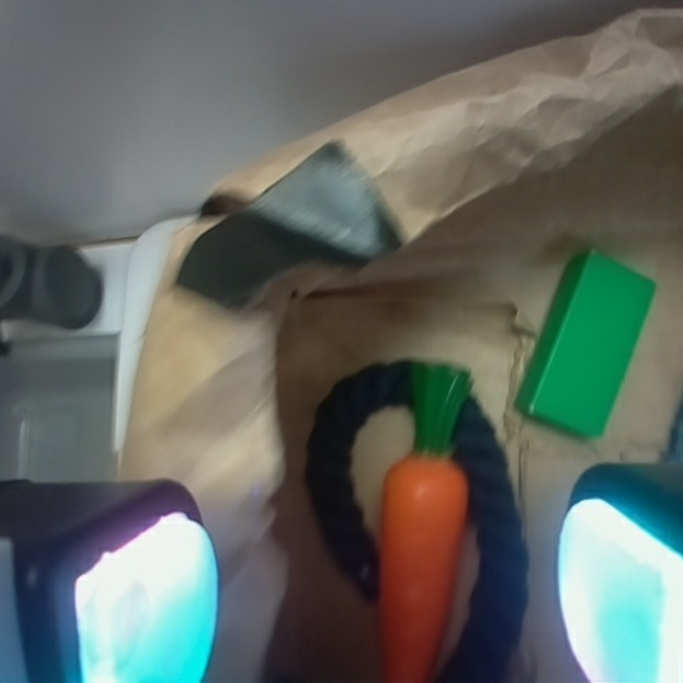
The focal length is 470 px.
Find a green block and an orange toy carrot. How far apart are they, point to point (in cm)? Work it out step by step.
Green block: pixel (602, 299), depth: about 16.1 cm
Orange toy carrot: pixel (426, 490), depth: about 15.0 cm
Gap in the image plane: about 8.9 cm
Depth gap = 16.1 - 15.0 = 1.1 cm
Total distance = sqrt(gap in the image plane^2 + depth gap^2) = sqrt(8.9^2 + 1.1^2) = 9.0 cm
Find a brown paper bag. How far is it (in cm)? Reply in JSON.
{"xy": [662, 141], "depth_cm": 14.1}
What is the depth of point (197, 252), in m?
0.080
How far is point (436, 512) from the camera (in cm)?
14.9
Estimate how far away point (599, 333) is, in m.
0.161
